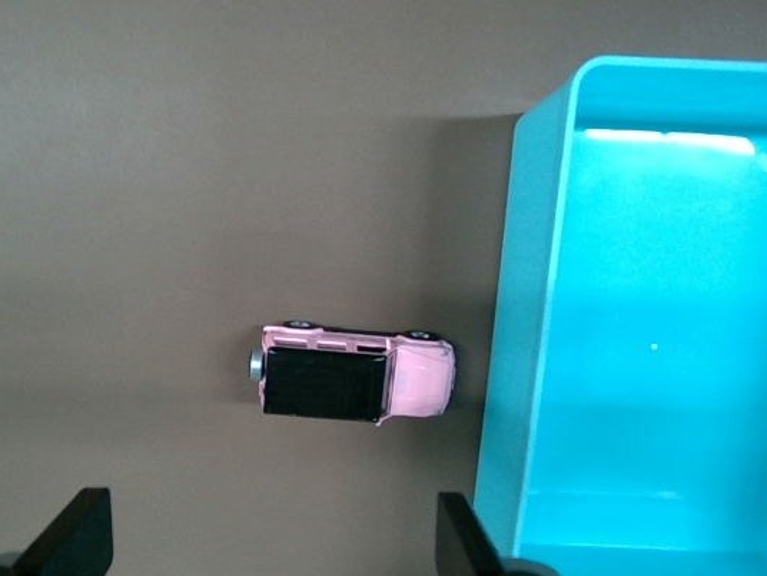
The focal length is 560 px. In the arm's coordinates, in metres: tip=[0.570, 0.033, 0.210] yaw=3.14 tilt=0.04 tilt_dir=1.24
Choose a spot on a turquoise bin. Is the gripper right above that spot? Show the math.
Turquoise bin: at (627, 313)
Spot straight below the gripper: (298, 356)
Gap right in the picture ~ 0.218 m
Gap up in the picture ~ 0.016 m
Picture right, in the arm's axes = (cos(yaw), sin(yaw)) = (cos(3.14), sin(3.14)) = (-1.000, 0.002)
Picture up, in the arm's axes = (-sin(yaw), cos(yaw)) = (-0.002, -1.000)
Move = gap right * picture right + gap up * picture up = 0.218 * (-1.000, 0.002) + 0.016 * (-0.002, -1.000) = (-0.218, -0.016) m
Goal = tip + move = (0.570, 0.033) + (-0.218, -0.016) = (0.352, 0.017) m
Length of the move = sqrt((-0.218)**2 + (-0.016)**2) = 0.219 m
Lined up (within 0.02 m)? 0.219 >= 0.02, so no
